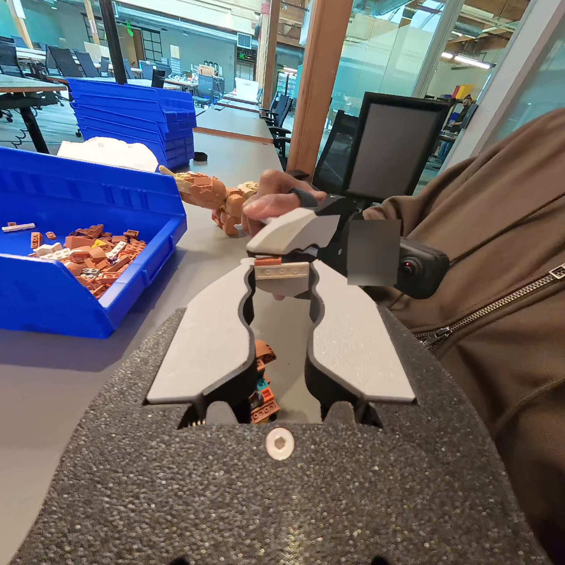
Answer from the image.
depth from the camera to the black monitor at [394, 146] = 0.77 metres
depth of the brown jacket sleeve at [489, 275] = 0.25 metres
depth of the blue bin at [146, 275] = 0.25 metres
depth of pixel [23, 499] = 0.14 metres
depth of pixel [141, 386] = 0.06 metres
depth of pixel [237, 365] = 0.07 metres
